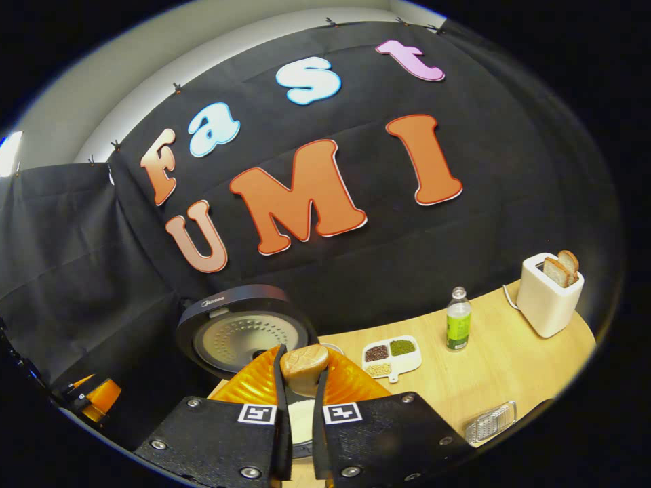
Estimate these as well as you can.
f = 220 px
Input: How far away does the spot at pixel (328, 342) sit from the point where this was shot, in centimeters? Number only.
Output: 68.9
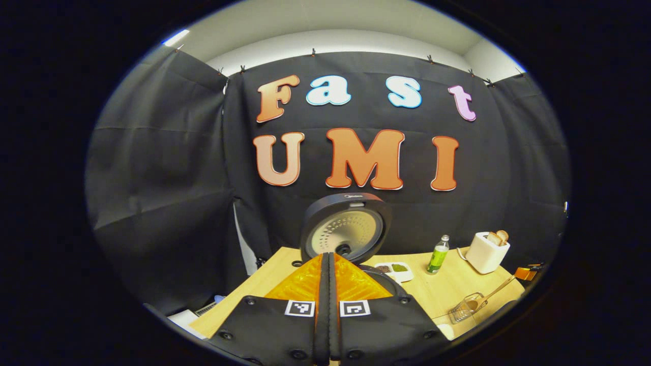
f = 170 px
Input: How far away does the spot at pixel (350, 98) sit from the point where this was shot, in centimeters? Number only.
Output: 70.0
